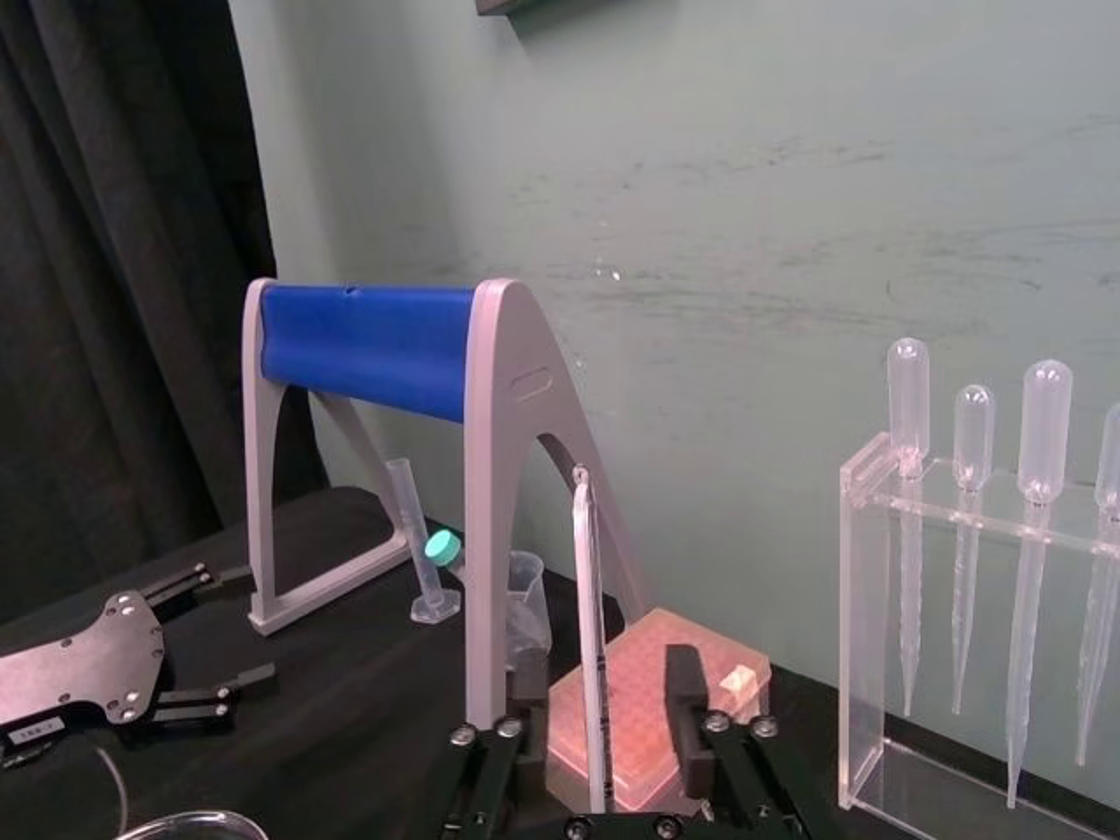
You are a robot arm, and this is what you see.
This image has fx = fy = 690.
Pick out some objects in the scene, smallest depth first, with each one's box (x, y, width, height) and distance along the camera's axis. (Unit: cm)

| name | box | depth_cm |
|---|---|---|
| clear plastic pipette | [1004, 360, 69, 448] | 23.9 |
| clear plastic pipette | [952, 385, 44, 329] | 25.8 |
| clear plastic pipette | [887, 338, 42, 378] | 26.2 |
| orange pipette tip box | [546, 609, 224, 205] | 32.7 |
| blue and white stand | [243, 278, 405, 450] | 33.0 |
| clear acrylic rack | [838, 432, 282, 408] | 35.7 |
| tube with teal cap | [424, 530, 40, 51] | 44.1 |
| plastic graduated cylinder | [387, 458, 75, 167] | 56.3 |

